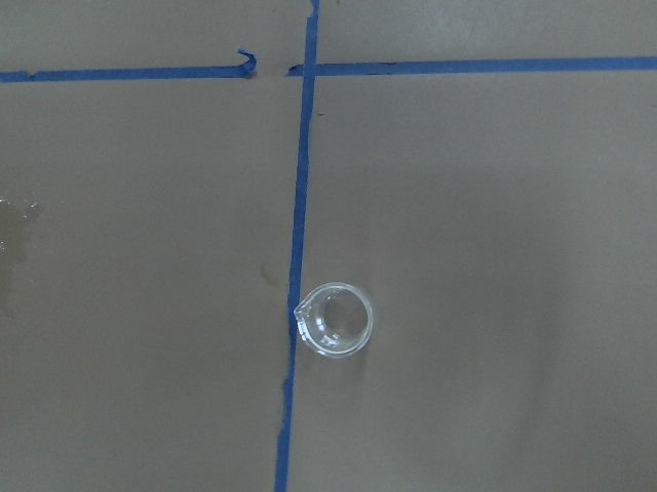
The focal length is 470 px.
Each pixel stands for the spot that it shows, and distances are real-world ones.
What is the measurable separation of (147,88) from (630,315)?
429 millimetres

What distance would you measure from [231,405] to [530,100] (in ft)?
1.102

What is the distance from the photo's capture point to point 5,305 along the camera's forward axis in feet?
1.383

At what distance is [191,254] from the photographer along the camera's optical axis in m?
0.398

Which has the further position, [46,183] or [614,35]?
[46,183]

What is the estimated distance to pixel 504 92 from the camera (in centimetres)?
36.9

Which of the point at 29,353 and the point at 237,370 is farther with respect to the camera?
the point at 29,353

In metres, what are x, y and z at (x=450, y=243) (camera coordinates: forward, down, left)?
(0.366, -0.001, -0.093)

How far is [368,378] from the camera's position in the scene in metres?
0.368

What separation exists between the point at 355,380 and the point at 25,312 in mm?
297

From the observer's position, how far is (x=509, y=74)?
36.9cm

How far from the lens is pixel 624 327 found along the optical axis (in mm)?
343

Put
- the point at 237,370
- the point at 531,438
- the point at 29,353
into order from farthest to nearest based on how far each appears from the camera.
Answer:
the point at 29,353 > the point at 237,370 > the point at 531,438

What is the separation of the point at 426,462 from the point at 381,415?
0.155ft

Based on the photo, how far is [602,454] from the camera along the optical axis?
339 millimetres

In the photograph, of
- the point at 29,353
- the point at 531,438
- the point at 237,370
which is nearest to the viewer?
the point at 531,438

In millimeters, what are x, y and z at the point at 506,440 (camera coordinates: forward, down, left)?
(350, 145, -130)

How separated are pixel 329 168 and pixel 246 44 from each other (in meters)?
0.131

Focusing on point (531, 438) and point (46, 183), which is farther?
point (46, 183)

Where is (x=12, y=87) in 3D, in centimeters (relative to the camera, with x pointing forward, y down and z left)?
(43.8, -14.5, 29.4)

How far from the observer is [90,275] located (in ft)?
1.348

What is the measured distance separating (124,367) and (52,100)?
0.249m

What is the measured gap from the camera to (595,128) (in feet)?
1.169
